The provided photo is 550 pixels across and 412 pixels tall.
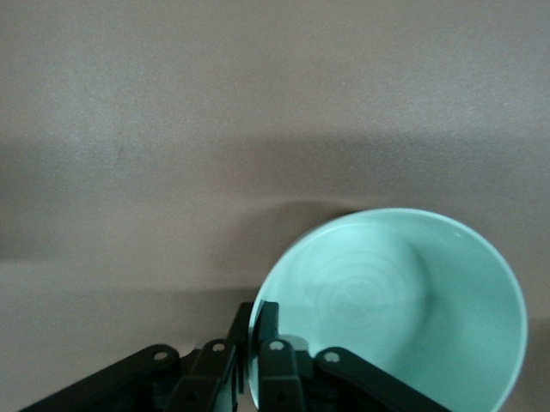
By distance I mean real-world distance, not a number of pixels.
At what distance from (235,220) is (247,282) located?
1.32 inches

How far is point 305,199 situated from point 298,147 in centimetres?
2.5

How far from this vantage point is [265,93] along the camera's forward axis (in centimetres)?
15.2

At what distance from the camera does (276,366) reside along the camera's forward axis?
0.10 m

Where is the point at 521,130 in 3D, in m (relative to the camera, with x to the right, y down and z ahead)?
(0.121, -0.039, 0.164)

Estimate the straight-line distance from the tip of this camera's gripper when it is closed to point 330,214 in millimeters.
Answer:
70

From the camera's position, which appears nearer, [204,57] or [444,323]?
[204,57]

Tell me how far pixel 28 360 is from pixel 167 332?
0.234 feet

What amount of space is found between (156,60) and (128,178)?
55 millimetres

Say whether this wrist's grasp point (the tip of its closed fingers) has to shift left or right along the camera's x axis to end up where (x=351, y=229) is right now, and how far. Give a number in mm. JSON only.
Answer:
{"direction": "right", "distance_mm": 47}

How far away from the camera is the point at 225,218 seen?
0.531 feet

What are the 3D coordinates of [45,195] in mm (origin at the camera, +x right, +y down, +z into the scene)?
(-108, -7, 154)

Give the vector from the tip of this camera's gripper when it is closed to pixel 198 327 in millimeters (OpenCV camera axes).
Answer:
(-31, -1, 8)

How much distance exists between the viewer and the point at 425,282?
0.17 metres

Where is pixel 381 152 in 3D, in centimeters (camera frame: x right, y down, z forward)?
(5.0, -2.8, 16.1)

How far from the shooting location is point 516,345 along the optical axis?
0.467 ft

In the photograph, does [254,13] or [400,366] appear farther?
[400,366]

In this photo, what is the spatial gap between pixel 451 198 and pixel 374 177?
4.3cm

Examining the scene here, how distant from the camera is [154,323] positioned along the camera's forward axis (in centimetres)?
17.0

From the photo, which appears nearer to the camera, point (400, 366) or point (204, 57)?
point (204, 57)

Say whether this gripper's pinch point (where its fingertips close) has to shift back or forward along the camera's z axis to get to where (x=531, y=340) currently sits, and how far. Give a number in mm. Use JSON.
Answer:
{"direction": "forward", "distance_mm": 25}

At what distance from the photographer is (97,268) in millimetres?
162

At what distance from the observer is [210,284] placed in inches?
6.61

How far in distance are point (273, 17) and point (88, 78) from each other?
0.281ft

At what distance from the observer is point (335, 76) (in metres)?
0.15
